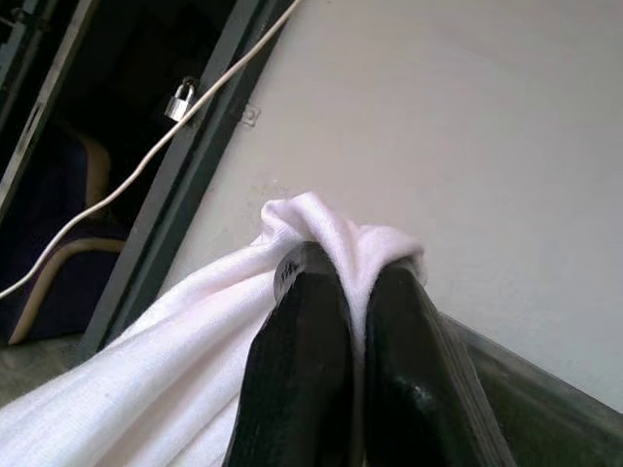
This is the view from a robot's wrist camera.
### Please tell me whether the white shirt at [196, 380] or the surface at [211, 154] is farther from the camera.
It would be the surface at [211, 154].

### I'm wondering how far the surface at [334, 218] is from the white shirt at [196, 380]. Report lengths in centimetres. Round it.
Best guess: 5 centimetres.

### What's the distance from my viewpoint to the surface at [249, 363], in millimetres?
62 millimetres, roughly.

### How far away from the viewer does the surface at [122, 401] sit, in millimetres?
Maybe 84 millimetres.

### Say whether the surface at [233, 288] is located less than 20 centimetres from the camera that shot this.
Yes.

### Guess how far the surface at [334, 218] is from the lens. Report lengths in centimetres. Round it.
9 centimetres from the camera.

